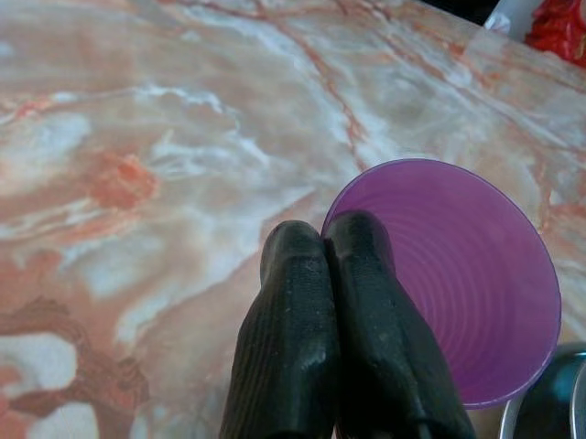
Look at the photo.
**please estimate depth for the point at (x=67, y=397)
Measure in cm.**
14.2

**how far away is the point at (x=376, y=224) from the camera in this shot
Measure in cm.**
9.7

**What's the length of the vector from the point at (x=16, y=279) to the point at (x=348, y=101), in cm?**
29.6

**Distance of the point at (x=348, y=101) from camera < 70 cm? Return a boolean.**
True

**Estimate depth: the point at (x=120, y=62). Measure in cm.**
28.5

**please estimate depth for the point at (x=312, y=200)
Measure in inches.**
10.0

